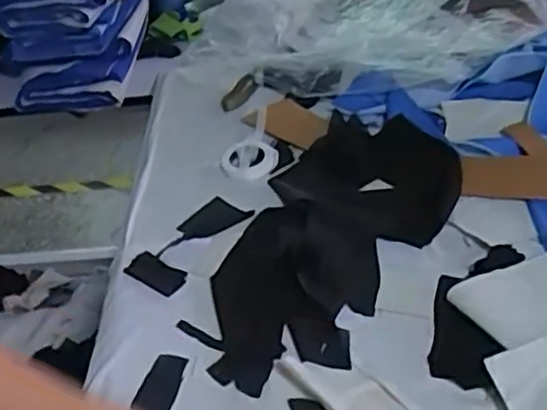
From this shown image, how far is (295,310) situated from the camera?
0.587 meters

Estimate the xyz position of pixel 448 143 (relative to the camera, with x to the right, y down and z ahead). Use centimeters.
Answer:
(18.4, -6.6, 72.8)

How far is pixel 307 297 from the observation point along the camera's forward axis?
58.9cm

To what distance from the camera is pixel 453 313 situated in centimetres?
54.3

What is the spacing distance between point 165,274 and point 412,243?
0.230 metres

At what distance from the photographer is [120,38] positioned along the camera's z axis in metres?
1.049

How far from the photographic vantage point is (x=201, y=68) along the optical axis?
0.931m

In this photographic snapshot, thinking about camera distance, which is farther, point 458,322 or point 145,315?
point 145,315

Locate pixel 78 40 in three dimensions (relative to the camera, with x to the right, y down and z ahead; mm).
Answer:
(-295, -249, 1014)

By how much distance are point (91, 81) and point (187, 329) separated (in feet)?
1.822

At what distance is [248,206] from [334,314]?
0.178 m

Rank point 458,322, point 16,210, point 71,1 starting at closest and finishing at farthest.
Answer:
point 458,322
point 71,1
point 16,210

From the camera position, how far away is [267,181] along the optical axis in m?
0.725

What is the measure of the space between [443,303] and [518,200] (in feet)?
0.550

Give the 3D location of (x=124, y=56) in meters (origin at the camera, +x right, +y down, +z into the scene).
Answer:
(-0.232, -0.231, 1.046)

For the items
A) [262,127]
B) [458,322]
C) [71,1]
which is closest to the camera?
[458,322]

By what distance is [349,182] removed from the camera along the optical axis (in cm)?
70.7

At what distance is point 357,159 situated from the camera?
2.401 feet

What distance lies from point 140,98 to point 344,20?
1.073 ft

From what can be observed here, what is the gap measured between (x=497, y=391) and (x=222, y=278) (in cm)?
24.6

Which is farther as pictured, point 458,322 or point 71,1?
point 71,1

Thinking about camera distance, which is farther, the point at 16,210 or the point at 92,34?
the point at 16,210

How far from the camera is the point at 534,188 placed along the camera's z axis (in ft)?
2.167
